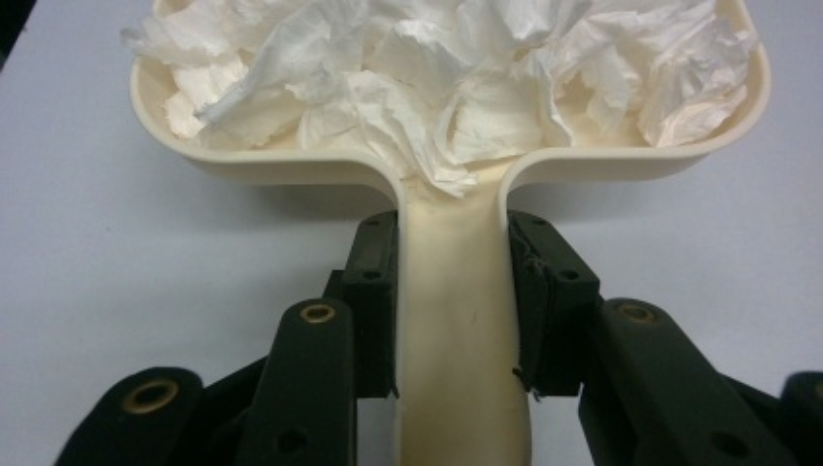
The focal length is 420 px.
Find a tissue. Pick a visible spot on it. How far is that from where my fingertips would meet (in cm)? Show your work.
Where the fingertips would meet: pixel (447, 261), depth ≈ 11.4 cm
Tissue: pixel (424, 82), depth ≈ 12.1 cm
Forward = object depth − fingertip depth = 12.1 − 11.4 = 0.7 cm
Right of the fingertips ≈ -0.6 cm
Down from the fingertips ≈ -5.1 cm
Total distance = √(forward² + right² + down²) = √(0.7² + (-0.6)² + (-5.1)²) = 5.2 cm
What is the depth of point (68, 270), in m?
0.152
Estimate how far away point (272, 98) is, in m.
0.117
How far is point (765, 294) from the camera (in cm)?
15.6
